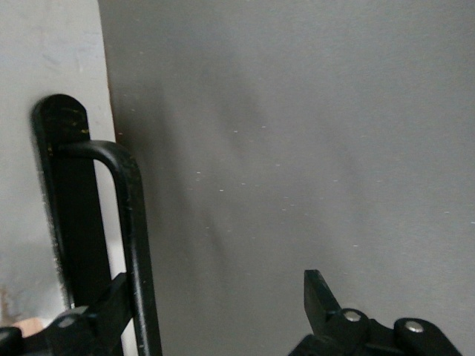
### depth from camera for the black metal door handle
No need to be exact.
14 cm.

